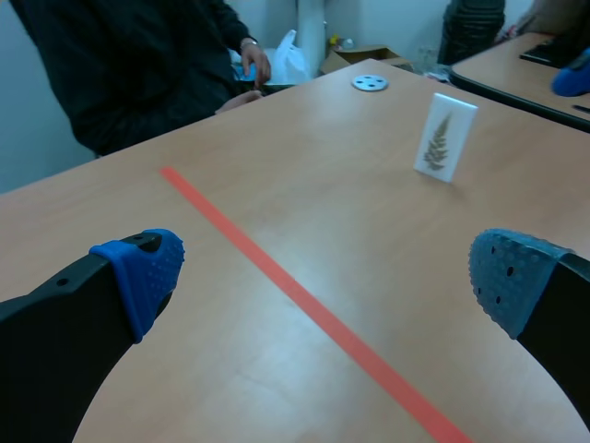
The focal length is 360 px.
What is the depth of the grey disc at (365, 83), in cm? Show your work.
Physical span ≈ 7.2 cm
Edge pixels: (352, 83), (387, 83)
Span in the image = 387 - 352 = 35 px
Depth = focal length × physical span / span in the image = 360 × 7.2 / 35 = 74.1 cm
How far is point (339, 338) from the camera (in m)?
0.344
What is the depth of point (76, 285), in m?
0.074
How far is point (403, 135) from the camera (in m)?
0.605
